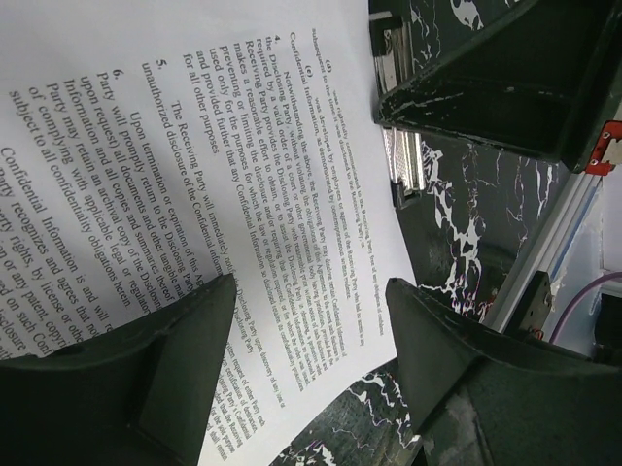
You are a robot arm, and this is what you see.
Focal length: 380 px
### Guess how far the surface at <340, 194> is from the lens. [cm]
18.4 cm

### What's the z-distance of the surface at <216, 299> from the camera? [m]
0.128 m

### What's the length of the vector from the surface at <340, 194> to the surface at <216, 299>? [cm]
8.4 cm

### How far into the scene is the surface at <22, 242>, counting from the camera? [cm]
10.6 cm

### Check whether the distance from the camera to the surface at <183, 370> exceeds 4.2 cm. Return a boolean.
True

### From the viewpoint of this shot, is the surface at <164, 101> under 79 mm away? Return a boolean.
False

